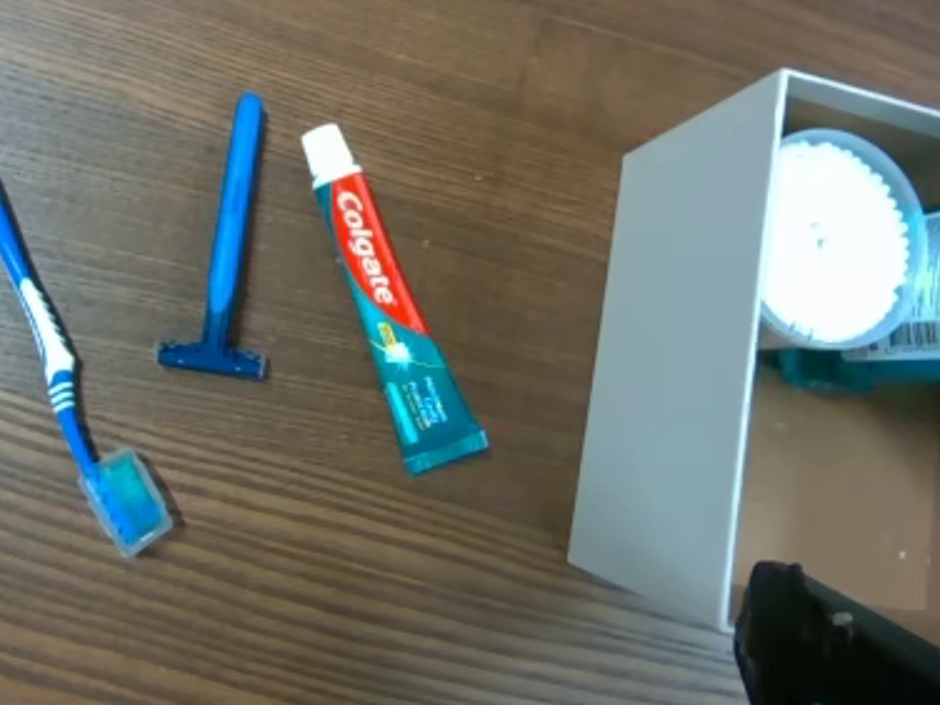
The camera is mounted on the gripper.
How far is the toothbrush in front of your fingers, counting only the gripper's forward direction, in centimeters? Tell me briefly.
Approximately 17.2 centimeters.

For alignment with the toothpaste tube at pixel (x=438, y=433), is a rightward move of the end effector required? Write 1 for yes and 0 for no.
1

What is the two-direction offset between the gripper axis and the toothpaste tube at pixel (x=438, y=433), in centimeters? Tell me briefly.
You'd move 3.5 centimeters to the right and 11.5 centimeters down.

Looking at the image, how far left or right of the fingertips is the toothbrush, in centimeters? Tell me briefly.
Looks like 8.6 centimeters to the left.

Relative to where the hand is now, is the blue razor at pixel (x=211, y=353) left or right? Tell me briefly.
Left, judging by the image.

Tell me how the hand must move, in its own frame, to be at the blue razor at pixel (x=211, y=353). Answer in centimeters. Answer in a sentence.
Move the gripper 5.5 centimeters to the left, 8.0 centimeters down and 20.6 centimeters forward.

